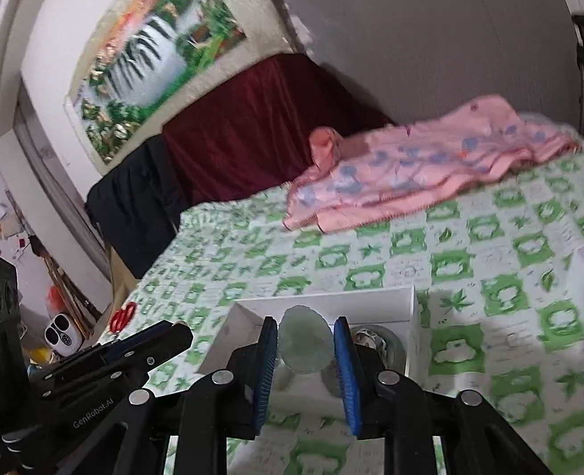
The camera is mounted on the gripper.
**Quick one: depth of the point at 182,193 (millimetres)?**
772 mm

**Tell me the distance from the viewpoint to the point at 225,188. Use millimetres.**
684 mm

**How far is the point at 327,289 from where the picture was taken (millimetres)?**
299 mm

